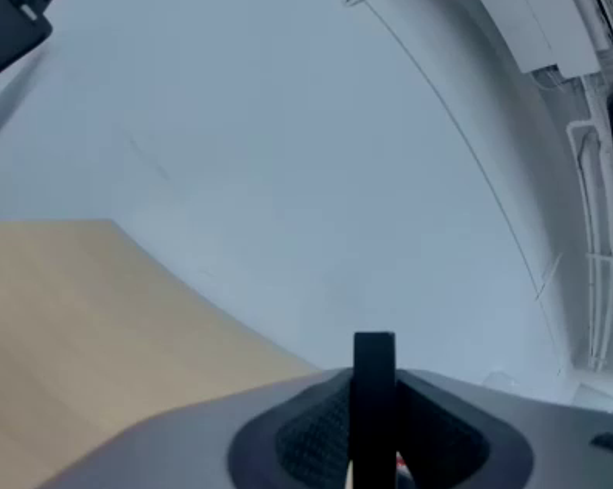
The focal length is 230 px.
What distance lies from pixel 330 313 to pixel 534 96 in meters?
2.023

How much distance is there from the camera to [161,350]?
1.320 ft

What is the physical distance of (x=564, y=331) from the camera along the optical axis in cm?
155.4

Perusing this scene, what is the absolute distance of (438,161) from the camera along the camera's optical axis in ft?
2.927

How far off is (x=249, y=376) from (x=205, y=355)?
116 mm

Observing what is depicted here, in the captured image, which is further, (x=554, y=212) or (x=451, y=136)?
(x=554, y=212)

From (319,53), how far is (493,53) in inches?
46.97

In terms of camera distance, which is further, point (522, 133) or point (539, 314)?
point (539, 314)

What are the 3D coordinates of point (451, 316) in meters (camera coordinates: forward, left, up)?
(0.998, -0.719, -0.371)

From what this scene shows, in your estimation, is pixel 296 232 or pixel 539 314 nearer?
pixel 296 232

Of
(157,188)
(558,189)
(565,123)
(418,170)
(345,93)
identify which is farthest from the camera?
(558,189)

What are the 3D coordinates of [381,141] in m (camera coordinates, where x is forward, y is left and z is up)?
(0.825, -0.270, 0.400)

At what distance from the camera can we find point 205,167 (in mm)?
712

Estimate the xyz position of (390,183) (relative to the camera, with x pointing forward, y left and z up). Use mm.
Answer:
(850, -316, 242)

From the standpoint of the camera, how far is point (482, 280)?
103.3 centimetres

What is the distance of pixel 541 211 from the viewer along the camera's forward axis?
1152mm

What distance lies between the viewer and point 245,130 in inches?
28.53

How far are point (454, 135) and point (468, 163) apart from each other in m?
0.158

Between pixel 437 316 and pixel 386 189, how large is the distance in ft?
2.179

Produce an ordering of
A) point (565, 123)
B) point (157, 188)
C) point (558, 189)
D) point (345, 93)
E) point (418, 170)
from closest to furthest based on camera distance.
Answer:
point (157, 188), point (345, 93), point (418, 170), point (565, 123), point (558, 189)

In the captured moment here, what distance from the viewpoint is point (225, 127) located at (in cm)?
71.1

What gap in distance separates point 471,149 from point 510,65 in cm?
88.7

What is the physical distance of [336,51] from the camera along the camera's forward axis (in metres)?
0.749
